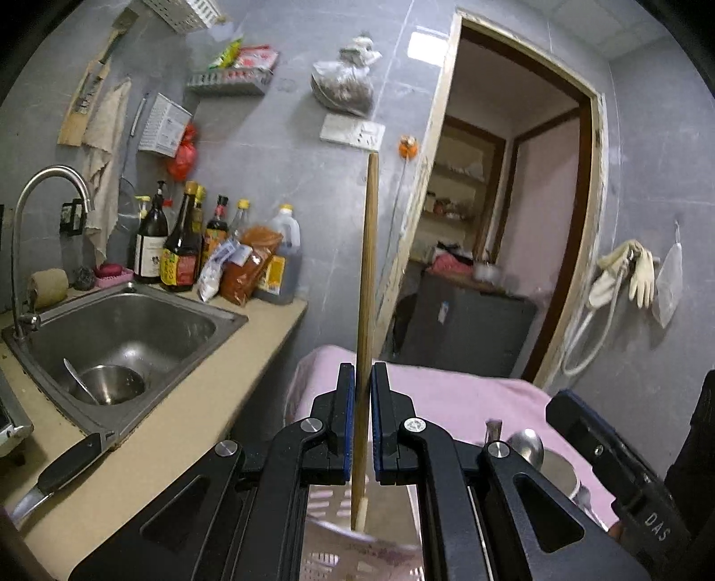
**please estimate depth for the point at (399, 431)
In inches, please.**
It's roughly 3.1 in from the lens.

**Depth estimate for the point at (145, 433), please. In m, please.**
Roughly 0.187 m.

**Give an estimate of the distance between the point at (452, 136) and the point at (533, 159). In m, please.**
Somewhere around 0.727 m.

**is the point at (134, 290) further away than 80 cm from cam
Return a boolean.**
false

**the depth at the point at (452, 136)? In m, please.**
That's 1.847 m.

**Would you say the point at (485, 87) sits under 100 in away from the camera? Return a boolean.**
true

